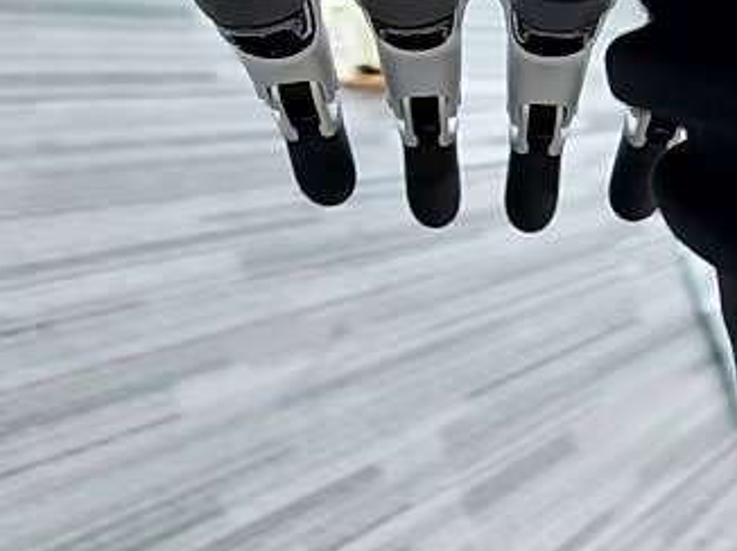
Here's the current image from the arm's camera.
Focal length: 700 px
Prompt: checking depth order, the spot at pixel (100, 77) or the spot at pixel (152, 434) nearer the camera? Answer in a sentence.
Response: The spot at pixel (152, 434) is nearer.

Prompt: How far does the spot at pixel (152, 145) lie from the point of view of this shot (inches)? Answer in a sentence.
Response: Its depth is about 28.5 inches.

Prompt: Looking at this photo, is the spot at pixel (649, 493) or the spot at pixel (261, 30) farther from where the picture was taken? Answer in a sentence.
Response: The spot at pixel (649, 493) lies farther out.

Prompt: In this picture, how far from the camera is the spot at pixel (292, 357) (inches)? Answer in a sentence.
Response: I'd say 28.4 inches.

